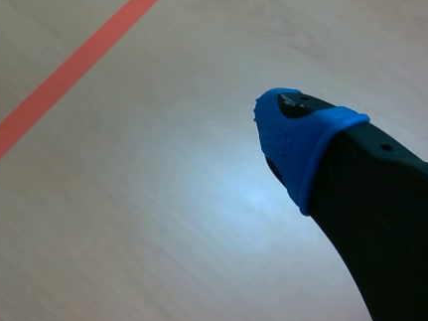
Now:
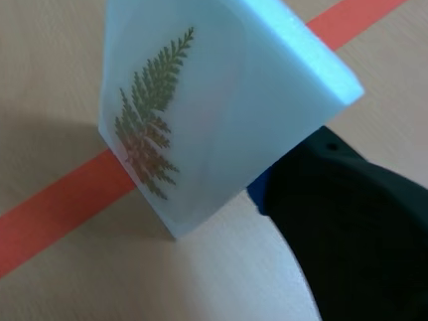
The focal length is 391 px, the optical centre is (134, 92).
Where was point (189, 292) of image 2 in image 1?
[75, 163]
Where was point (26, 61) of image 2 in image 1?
out of view
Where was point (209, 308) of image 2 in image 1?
[86, 167]
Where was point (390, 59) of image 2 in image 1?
[166, 21]
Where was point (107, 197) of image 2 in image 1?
[24, 130]
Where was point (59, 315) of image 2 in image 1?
[13, 191]
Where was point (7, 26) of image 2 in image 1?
out of view
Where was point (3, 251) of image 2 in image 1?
out of view
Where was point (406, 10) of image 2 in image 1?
out of view
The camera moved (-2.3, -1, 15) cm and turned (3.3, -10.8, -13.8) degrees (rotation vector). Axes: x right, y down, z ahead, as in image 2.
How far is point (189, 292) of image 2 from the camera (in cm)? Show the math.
In image 1: (75, 163)
Lens distortion: small
With the camera's turn undone = (75, 163) rotated by (-3.3, 10.8, 13.8) degrees = (130, 178)
Shift in y = 178 − 292 = -114 px
Pixels from centre = 178 − 92 = 86 px
Depth = (focal length × move down − pixels from centre × move ahead) / shift = (391 × (-1) − 86 × 15) / (-114) = (-391 − 1290) / (-114) = -1681 / (-114) = 14.7 cm
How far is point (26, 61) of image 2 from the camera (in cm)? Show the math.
In image 1: out of view, so can't triangulate
Depth by eye ≈ 19.2 cm
